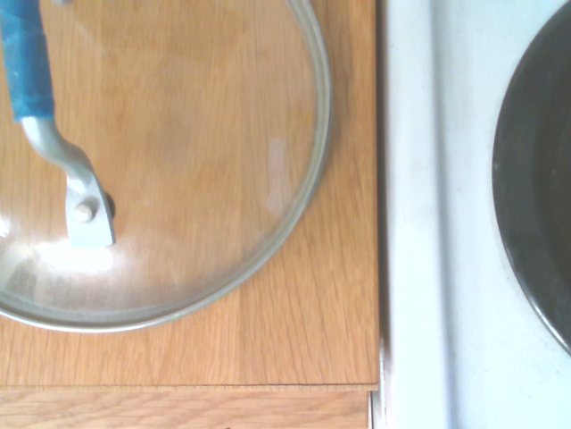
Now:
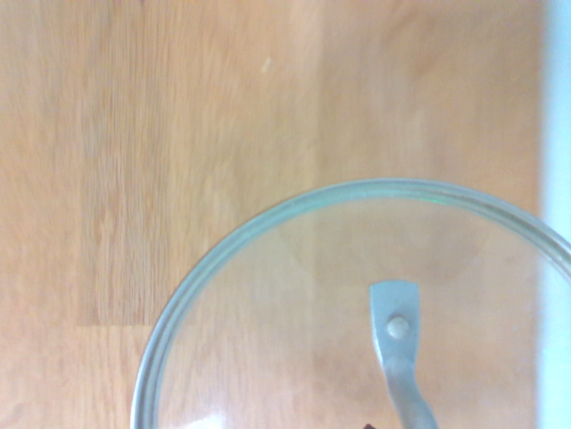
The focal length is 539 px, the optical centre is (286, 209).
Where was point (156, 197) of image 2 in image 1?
out of view
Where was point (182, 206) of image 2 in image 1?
out of view
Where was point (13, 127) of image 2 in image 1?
out of view
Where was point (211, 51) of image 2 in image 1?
out of view
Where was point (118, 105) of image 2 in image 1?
out of view
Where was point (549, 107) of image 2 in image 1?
out of view
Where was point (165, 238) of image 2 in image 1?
out of view
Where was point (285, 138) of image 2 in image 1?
out of view
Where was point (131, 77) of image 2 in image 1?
out of view
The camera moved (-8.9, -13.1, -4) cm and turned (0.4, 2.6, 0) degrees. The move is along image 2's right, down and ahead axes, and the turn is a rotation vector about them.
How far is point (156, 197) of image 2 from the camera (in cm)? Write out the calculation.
Same point in image 1: out of view, so can't triangulate
Depth by eye ≈ 24.1 cm
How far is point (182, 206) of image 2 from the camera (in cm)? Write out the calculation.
Same point in image 1: out of view, so can't triangulate
Depth by eye ≈ 24.1 cm
